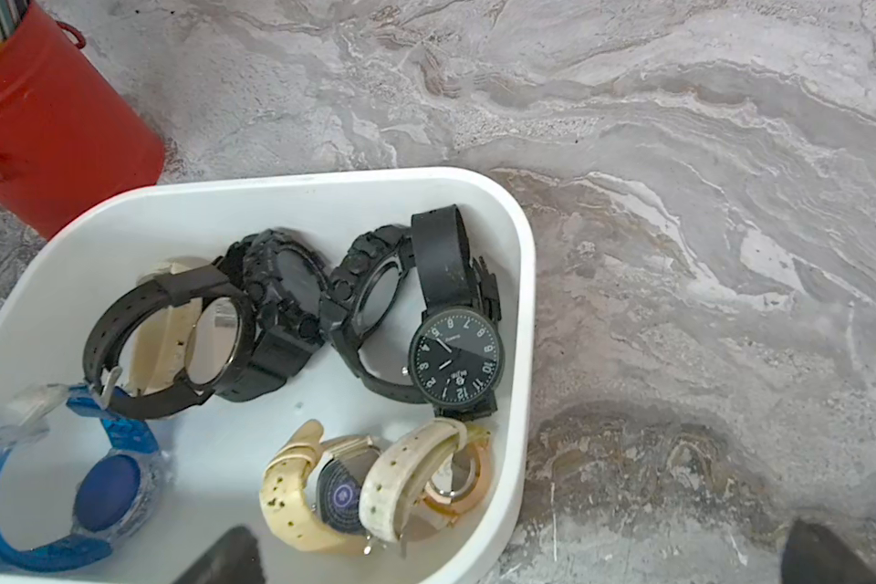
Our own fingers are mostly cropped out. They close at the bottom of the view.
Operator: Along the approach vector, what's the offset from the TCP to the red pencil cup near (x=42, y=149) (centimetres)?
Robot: 26.2 centimetres.
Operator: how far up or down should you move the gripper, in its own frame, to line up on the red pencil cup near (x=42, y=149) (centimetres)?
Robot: Down by 3.7 centimetres.
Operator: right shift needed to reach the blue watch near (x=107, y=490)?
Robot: Nope.
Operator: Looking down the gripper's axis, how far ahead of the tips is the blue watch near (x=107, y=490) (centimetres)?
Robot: 12.7 centimetres.
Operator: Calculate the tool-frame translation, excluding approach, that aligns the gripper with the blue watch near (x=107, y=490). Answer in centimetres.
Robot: Left by 18.8 centimetres / down by 13.5 centimetres.
